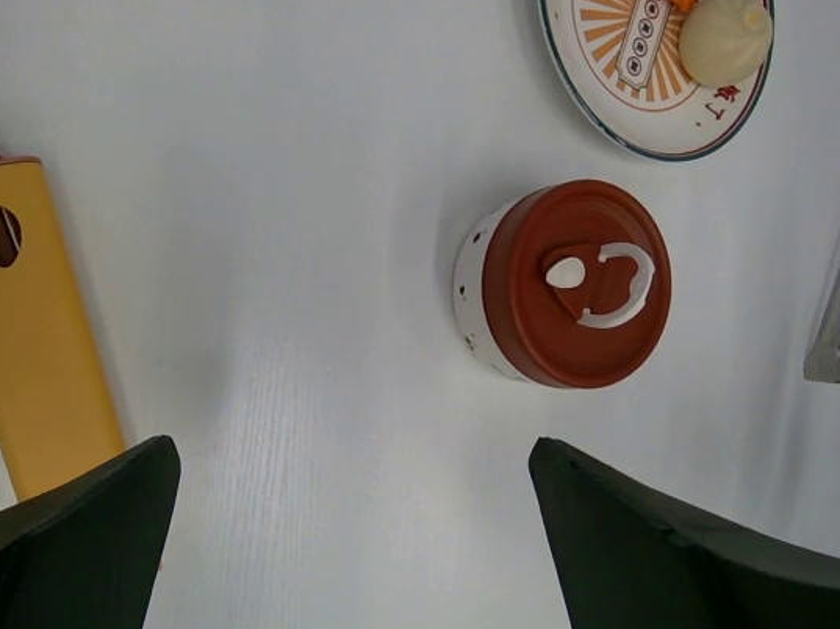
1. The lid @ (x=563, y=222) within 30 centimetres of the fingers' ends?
Yes.
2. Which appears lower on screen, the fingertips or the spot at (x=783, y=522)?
The spot at (x=783, y=522).
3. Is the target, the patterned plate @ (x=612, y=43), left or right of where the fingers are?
Right.
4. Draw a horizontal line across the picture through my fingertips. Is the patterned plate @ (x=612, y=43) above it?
Yes.
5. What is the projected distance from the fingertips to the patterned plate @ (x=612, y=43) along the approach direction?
0.344 metres.
